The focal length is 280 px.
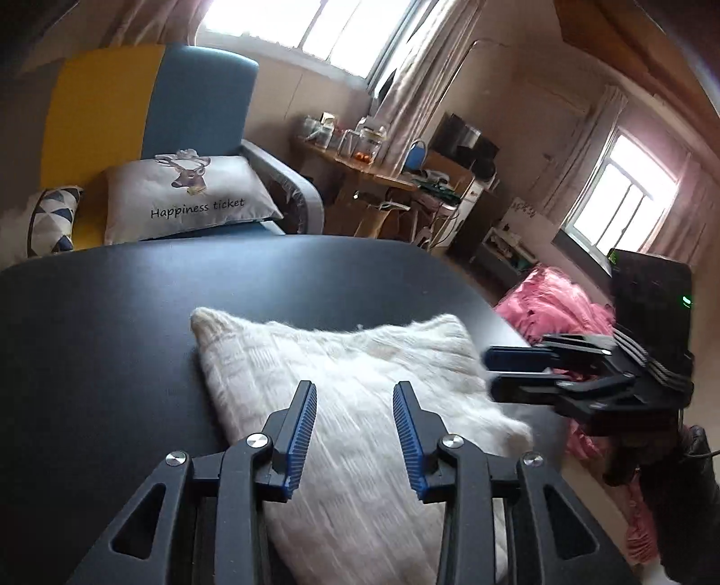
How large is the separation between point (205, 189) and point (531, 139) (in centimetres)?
291.8

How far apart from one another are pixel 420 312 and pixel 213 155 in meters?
0.879

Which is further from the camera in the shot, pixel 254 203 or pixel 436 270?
pixel 254 203

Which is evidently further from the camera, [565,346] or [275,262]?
[275,262]

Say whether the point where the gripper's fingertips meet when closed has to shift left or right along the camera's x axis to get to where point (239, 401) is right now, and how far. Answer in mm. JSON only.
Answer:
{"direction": "left", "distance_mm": 74}

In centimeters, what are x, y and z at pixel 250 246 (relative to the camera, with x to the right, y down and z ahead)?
(-14.9, -9.4, 36.7)

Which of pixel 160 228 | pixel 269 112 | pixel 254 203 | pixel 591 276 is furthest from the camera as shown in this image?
pixel 591 276

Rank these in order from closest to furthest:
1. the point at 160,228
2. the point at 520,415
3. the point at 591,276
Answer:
1. the point at 520,415
2. the point at 160,228
3. the point at 591,276

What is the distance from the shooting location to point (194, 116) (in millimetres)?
621

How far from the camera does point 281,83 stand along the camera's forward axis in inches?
37.08

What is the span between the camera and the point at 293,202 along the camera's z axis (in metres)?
0.708

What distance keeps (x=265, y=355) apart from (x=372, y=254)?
353 mm

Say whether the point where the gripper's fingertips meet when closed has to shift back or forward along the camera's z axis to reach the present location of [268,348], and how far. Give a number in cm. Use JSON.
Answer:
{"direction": "forward", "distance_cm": 6.8}

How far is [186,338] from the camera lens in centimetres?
22.2

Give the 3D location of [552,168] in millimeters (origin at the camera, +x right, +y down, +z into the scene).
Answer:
(1956, -1429, 1914)

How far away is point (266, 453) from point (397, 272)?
44.0 cm

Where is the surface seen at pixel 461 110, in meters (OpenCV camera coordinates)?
(0.917, -1.743, 1.771)

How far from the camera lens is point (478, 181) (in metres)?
1.889

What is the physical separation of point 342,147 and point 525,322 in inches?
43.68

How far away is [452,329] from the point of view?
0.875ft

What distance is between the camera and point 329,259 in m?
0.427

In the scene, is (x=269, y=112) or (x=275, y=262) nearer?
(x=275, y=262)

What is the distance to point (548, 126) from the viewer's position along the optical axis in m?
1.763

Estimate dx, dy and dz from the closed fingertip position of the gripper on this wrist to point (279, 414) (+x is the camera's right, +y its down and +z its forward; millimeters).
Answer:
(-27, 3, -36)

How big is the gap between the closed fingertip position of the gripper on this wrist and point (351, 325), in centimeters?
20.1

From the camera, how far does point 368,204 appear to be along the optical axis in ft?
3.949

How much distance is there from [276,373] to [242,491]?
0.424 feet
